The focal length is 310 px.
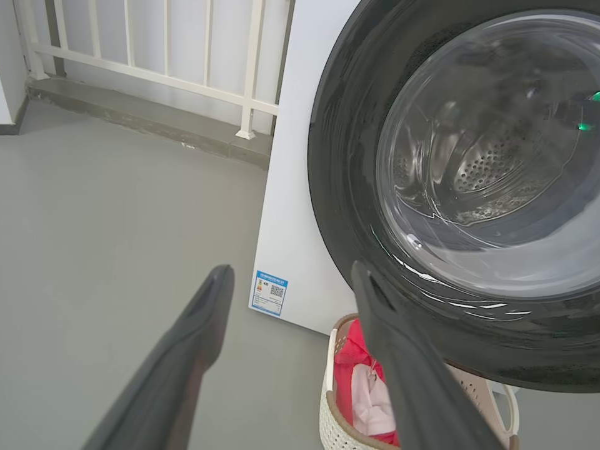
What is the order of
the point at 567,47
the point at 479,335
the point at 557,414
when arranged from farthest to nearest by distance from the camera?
1. the point at 557,414
2. the point at 479,335
3. the point at 567,47

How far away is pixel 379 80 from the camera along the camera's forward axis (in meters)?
0.362

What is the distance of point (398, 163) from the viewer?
1.432 feet

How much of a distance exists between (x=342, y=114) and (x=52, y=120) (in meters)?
1.393

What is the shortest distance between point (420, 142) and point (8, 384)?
689mm

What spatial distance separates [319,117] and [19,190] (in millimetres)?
888

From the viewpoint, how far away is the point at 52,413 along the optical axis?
415 millimetres

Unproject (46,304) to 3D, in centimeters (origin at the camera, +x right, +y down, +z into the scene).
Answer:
(-46.4, 14.6, 54.9)

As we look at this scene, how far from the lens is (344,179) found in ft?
1.396

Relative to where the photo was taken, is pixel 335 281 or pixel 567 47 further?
pixel 335 281

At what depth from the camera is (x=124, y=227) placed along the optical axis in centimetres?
76.6

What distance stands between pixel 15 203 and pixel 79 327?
0.470m

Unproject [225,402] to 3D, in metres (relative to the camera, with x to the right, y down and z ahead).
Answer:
(-0.116, 0.278, 0.479)

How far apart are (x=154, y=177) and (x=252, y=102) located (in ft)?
1.458

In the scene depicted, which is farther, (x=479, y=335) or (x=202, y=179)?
(x=202, y=179)

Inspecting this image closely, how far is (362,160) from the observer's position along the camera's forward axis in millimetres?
423

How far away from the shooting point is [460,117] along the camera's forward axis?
1.283ft

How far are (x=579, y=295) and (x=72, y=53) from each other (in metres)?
1.669

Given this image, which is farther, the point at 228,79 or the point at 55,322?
the point at 228,79

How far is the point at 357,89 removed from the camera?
1.190 feet

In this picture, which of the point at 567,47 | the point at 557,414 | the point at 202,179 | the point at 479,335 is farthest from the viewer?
the point at 202,179

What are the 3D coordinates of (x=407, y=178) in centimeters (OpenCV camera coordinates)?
(15.7, -6.9, 44.6)

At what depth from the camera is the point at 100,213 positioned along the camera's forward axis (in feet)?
2.613
